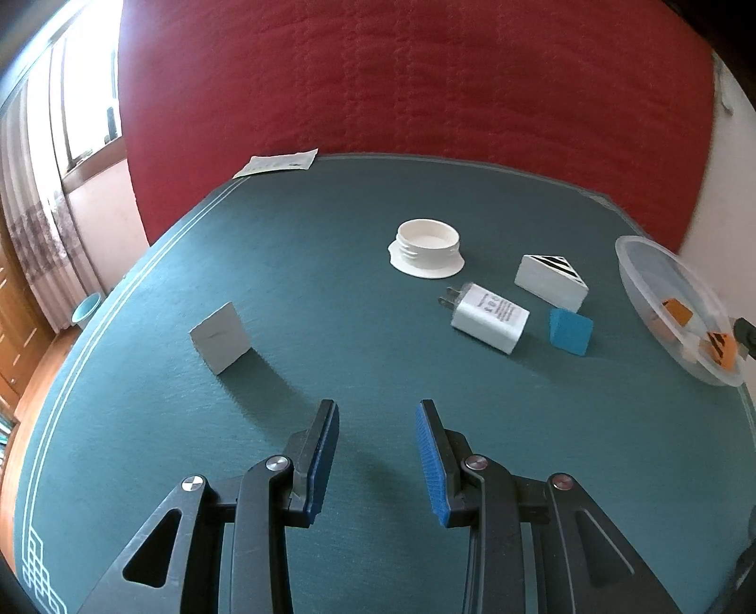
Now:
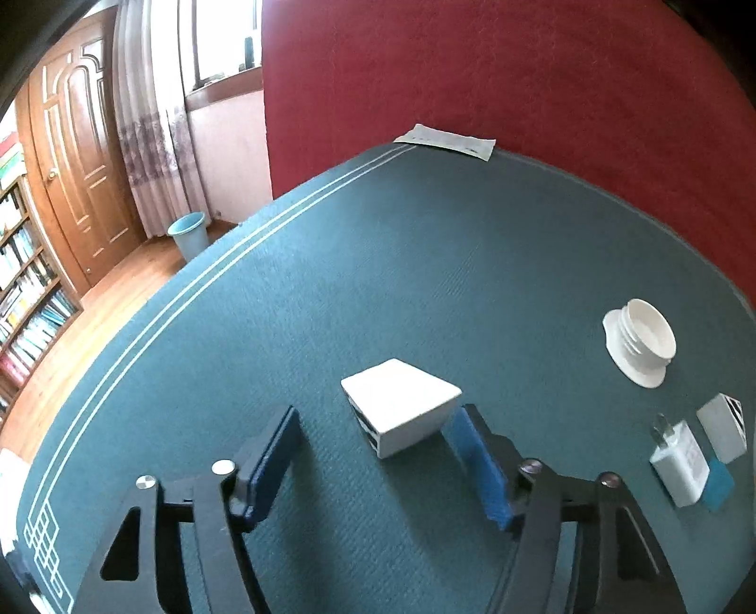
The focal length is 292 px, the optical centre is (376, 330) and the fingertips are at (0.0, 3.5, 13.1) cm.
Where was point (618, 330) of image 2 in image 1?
[397, 247]
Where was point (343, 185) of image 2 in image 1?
[195, 223]
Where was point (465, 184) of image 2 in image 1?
[288, 192]
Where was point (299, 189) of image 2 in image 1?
[163, 237]
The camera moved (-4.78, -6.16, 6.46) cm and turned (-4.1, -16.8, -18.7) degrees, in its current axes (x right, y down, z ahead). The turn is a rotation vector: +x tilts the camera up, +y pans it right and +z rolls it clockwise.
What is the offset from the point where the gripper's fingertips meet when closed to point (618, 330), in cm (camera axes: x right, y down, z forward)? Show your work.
In image 1: (397, 247)
Lens distortion: too large to triangulate
Depth by eye: about 14.1 cm
Right of the camera: about 15.8 cm
Down from the camera: about 0.0 cm
Offset = (right, down, depth) - fingertips = (15.8, 0.0, 14.1) - (0.0, 3.5, 13.1) = (15.8, -3.5, 1.0) cm
Is that point where the fingertips would close? no
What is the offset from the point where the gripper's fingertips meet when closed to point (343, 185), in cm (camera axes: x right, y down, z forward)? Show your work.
In image 1: (195, 223)
Lens distortion: too large to triangulate
Depth by eye: about 27.7 cm
Right of the camera: about -3.4 cm
Down from the camera: about -15.1 cm
Offset = (right, down, depth) - fingertips = (-3.4, -15.1, 27.7) - (0.0, 3.5, 13.1) = (-3.4, -18.6, 14.6) cm
Is that point where the fingertips would close? no
